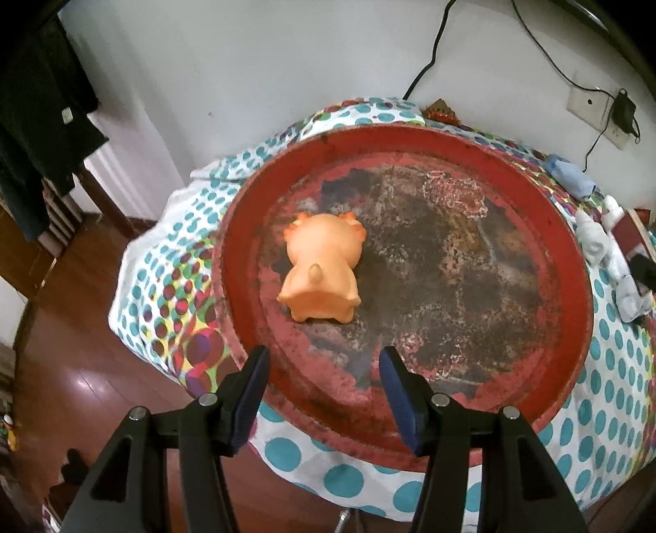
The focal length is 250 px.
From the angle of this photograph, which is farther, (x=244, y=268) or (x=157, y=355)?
(x=157, y=355)

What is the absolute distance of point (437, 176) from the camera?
0.814 feet

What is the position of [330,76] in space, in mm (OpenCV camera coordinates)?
(11, -369, 338)

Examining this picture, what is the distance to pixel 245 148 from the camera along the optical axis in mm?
544

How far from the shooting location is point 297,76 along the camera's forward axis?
0.35 meters

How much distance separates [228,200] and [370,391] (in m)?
0.48

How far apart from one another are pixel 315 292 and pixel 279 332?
51mm

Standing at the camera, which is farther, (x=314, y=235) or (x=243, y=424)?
(x=314, y=235)

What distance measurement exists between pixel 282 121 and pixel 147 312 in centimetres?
45.4

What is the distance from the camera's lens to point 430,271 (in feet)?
0.62

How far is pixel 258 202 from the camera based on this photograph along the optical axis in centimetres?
22.2

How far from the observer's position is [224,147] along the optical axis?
1.820 ft

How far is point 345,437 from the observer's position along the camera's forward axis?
103 mm

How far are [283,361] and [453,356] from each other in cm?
11.7

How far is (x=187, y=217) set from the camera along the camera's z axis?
18.77 inches

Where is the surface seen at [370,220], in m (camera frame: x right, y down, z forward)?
(0.042, -0.057, 0.220)

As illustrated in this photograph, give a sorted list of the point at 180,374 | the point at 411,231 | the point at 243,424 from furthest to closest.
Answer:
the point at 411,231
the point at 180,374
the point at 243,424
